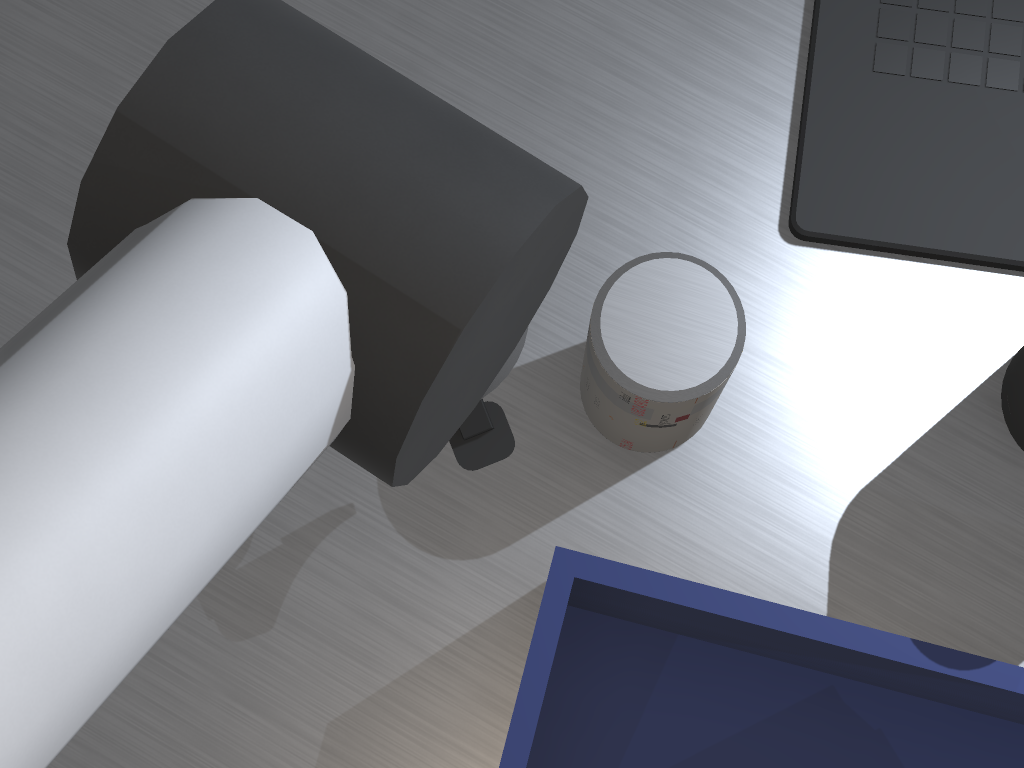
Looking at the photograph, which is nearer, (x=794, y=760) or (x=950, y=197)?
(x=794, y=760)

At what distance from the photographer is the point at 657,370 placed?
70.0 centimetres

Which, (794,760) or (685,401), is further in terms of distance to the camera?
(794,760)

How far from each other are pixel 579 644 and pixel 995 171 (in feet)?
1.030

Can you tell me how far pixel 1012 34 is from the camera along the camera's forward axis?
851mm

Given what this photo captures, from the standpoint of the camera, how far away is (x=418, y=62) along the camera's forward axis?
0.862 meters

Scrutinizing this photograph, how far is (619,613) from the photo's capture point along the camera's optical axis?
2.532 feet

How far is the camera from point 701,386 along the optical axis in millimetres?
699

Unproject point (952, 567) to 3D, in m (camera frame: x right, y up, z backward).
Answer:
(0.211, -0.088, -0.803)

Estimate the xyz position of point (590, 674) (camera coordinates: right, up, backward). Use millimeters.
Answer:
(37, -137, -789)

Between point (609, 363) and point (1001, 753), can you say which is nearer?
point (609, 363)

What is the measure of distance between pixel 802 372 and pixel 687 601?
187 mm

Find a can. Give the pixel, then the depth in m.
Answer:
(660, 350), 0.702 m

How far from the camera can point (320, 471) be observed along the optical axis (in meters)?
0.814

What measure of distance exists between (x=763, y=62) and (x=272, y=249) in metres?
0.489

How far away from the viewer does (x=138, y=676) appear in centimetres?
79.2

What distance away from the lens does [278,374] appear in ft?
1.376

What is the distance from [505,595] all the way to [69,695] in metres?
0.439
